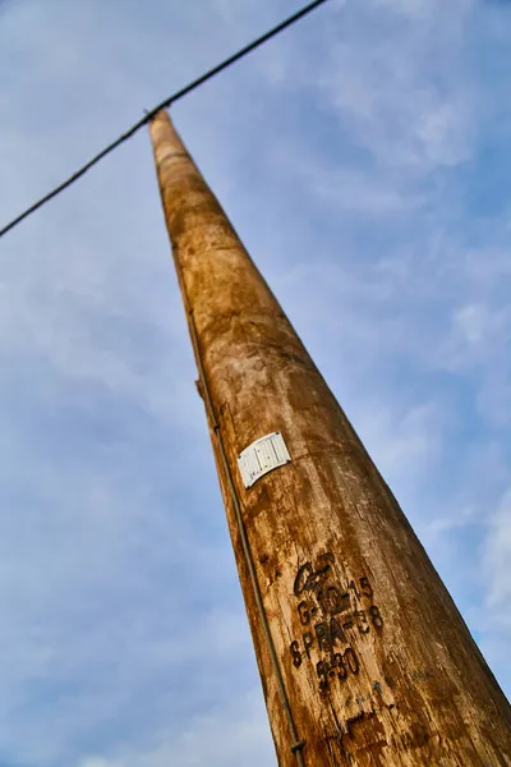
### From where the camera stands, is the spot at (271, 375) or the spot at (272, 536) closer?
the spot at (272, 536)

### In this picture, how far from the camera is the white metal plate?
approximately 1.064 m

### Could you tell me how far apart the spot at (314, 435) and the white metal plate seen at (262, 458) really are?
approximately 0.092 m

### Based on this photo, what's the distance between the spot at (272, 536) and the spot at (271, 375)?
approximately 0.338 m

### does the camera sit more than 2.2 m from the spot at (294, 467)
no

